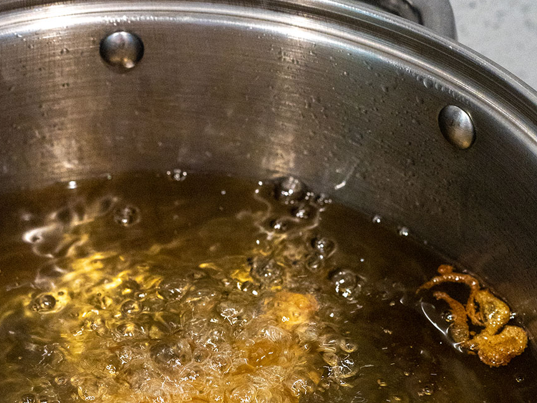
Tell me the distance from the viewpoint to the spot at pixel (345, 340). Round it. 0.51m
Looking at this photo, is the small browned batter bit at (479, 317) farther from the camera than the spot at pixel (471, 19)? nope
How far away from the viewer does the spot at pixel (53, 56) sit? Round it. 0.53m
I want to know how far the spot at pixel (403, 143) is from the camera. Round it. 0.53m
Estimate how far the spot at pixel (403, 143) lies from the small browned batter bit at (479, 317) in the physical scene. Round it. 0.07m
